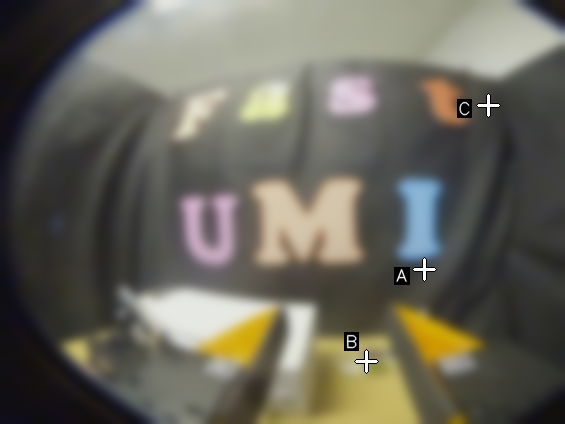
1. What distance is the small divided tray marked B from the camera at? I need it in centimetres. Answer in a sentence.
The small divided tray marked B appears at a camera distance of 45.8 centimetres.
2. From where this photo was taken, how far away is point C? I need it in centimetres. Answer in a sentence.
Point C sits 47.8 centimetres from the camera.
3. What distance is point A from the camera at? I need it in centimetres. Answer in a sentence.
In camera coordinates, point A has a depth of 58.5 centimetres.
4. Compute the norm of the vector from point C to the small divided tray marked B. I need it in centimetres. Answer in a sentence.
Measured in 3D, the distance from point C to the small divided tray marked B is 119.9 centimetres.
